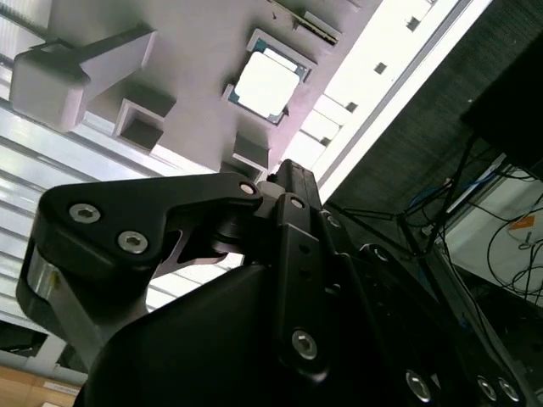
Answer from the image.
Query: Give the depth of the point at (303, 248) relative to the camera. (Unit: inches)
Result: 3.9
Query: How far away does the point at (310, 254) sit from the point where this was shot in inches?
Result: 3.8
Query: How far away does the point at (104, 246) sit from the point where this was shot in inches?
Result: 2.8
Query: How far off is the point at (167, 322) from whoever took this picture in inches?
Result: 2.6
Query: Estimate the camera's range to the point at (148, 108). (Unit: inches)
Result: 10.3
